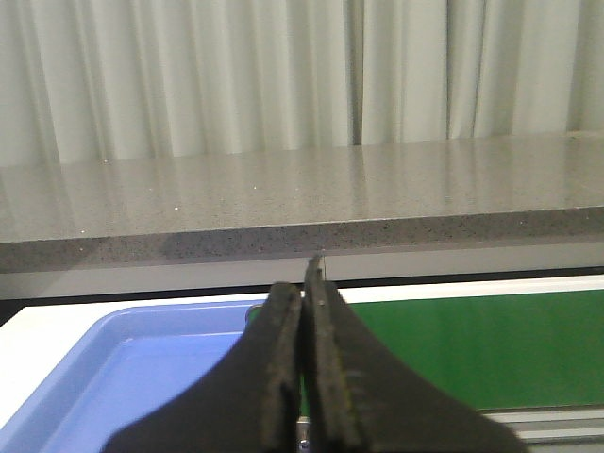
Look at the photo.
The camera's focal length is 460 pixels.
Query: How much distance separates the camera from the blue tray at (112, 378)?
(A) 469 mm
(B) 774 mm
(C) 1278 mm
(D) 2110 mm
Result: A
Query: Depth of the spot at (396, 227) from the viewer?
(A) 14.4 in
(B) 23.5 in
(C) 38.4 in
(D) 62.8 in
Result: B
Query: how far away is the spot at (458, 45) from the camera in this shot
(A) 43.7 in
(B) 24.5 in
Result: A
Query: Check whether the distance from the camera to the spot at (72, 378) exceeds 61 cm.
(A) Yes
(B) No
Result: B
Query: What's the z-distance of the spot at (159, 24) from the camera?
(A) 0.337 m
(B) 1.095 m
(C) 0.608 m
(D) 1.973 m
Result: B
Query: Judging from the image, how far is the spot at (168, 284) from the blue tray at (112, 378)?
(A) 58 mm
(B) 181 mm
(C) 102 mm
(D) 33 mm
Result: B
